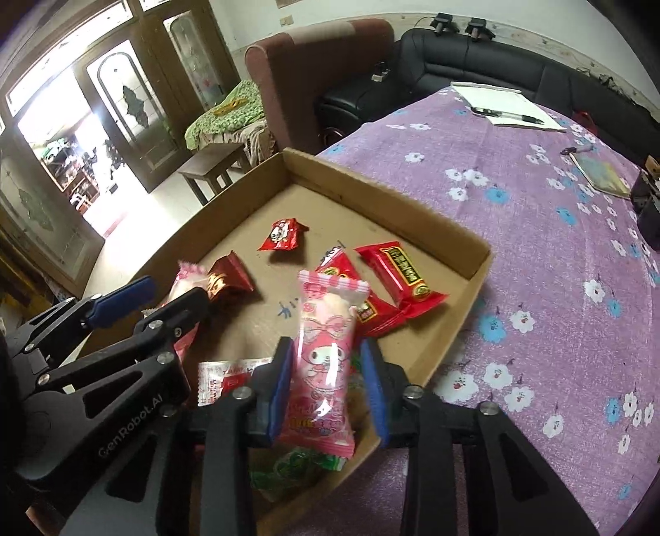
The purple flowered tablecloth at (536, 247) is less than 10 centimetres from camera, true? no
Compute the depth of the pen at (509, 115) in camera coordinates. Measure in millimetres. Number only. 281
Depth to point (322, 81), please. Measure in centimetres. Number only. 98.6
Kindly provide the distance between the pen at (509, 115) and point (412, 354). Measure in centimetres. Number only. 43.4
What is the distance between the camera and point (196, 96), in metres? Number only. 2.017
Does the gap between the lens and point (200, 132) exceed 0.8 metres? yes
